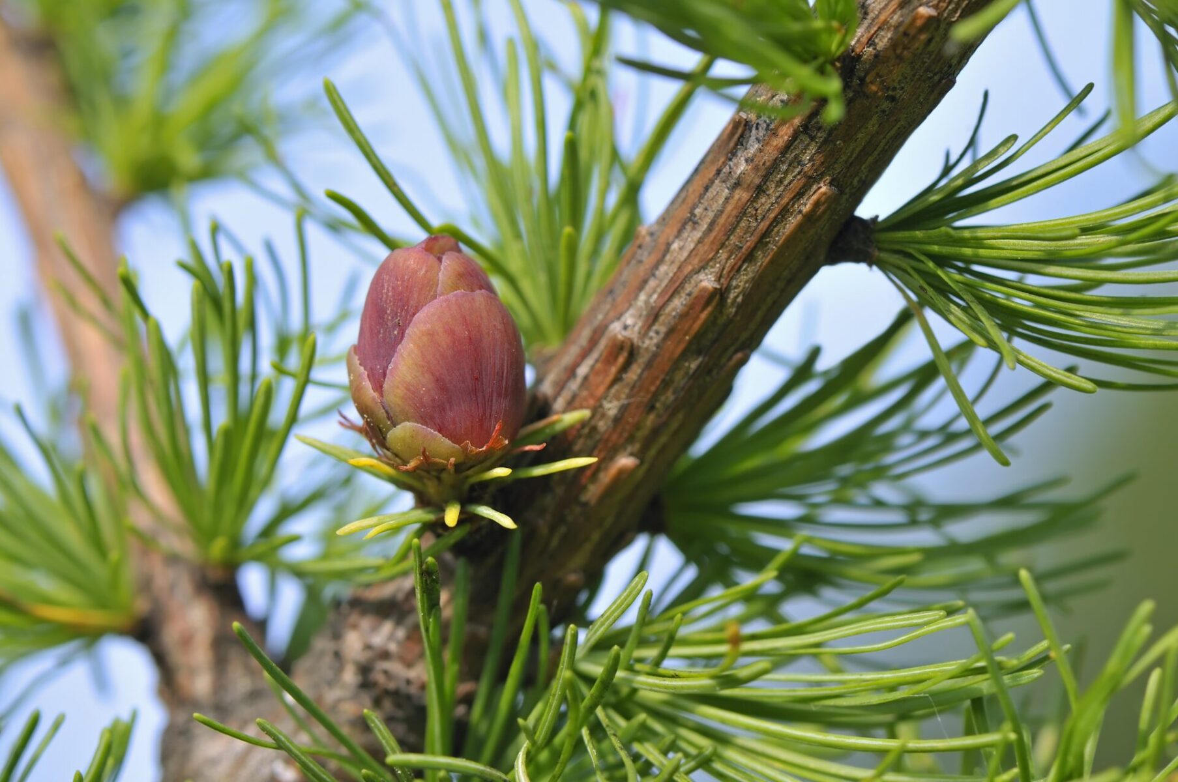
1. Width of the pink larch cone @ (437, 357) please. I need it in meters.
0.014 m.
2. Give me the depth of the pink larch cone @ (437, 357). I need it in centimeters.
10.3 cm.
